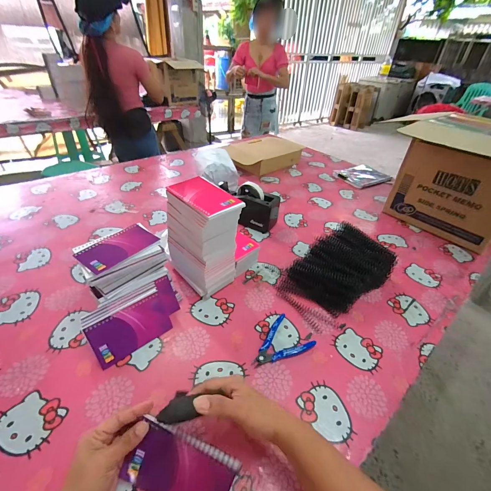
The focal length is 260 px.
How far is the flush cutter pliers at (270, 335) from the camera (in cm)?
49.0
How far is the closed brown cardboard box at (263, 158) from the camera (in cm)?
120.1
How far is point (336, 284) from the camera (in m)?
0.56
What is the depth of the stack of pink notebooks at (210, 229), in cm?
55.6
